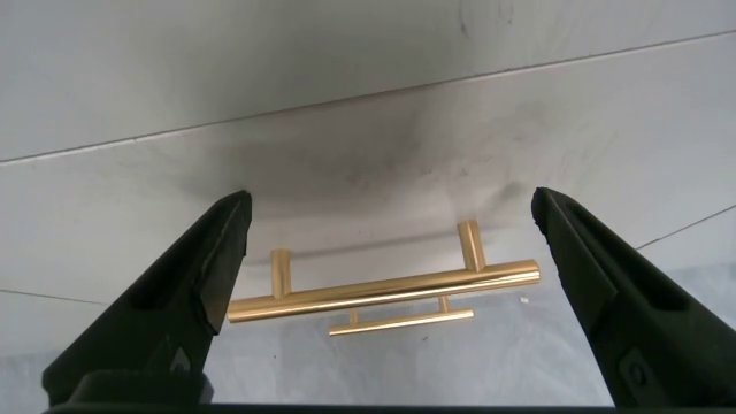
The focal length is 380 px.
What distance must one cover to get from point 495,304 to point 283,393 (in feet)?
1.26

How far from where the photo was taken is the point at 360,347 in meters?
0.64

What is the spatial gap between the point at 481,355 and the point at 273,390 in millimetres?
350

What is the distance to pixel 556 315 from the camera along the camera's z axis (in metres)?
0.60

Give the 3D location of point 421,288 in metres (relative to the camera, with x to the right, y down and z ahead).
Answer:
(0.030, 0.044, 0.205)

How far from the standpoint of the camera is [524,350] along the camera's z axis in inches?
23.37

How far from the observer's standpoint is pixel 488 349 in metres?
0.60

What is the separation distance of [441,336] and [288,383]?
10.60 inches

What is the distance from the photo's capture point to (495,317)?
0.62 metres

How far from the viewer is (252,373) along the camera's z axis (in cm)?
65.0

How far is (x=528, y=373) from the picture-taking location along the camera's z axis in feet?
1.91

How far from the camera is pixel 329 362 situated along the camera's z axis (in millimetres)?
632

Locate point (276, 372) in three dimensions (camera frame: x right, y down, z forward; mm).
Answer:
(-156, 282, 643)

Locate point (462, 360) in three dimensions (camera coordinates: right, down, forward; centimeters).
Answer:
(15.3, 24.5, 60.2)

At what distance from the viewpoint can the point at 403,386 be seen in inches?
23.73

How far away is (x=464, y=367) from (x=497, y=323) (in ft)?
0.29
